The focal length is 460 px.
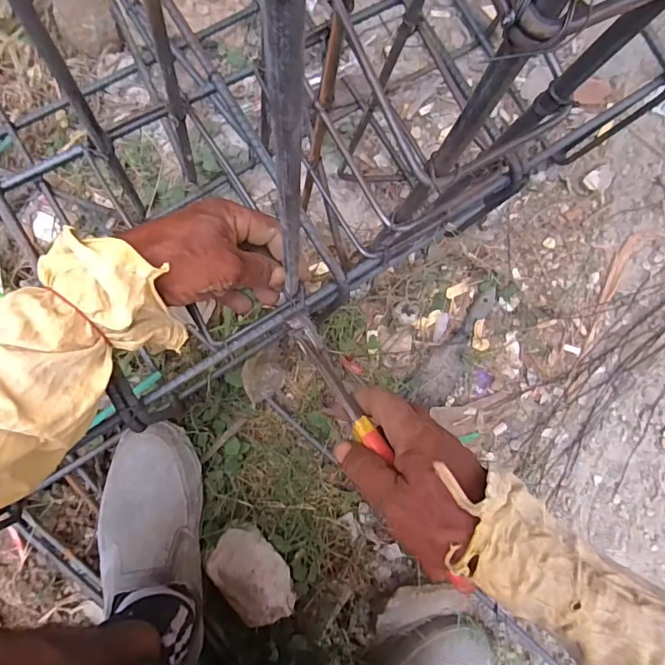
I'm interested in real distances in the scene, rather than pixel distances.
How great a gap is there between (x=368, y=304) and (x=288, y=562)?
0.323 m

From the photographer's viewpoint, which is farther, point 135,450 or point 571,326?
point 571,326

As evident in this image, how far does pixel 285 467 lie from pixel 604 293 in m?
0.470

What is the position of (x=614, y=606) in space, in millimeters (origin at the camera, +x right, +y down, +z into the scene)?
(140, 136, 229)

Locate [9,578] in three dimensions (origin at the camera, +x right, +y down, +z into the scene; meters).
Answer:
(-0.351, 0.267, 0.500)

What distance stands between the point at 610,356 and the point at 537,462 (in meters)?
0.168

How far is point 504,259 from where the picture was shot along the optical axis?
608 millimetres

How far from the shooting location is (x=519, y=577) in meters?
0.237

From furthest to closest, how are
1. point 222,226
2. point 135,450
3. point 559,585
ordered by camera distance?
1. point 135,450
2. point 222,226
3. point 559,585

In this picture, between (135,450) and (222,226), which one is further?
(135,450)

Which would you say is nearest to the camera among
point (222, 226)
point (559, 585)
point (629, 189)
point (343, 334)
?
point (559, 585)

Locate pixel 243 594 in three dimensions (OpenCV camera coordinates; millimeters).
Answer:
(-93, 274, 481)

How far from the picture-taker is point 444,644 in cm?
54.0

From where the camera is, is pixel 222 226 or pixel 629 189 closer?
pixel 222 226

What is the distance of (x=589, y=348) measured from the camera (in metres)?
0.600

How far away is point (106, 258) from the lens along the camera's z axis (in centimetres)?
25.9

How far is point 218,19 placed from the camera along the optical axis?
607 millimetres

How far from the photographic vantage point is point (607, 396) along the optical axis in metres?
0.594

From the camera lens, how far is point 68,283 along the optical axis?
0.865 feet

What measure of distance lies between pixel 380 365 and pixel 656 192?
44.9cm

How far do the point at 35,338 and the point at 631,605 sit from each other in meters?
0.338

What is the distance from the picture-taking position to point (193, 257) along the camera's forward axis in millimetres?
296

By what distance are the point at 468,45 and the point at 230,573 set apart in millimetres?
720
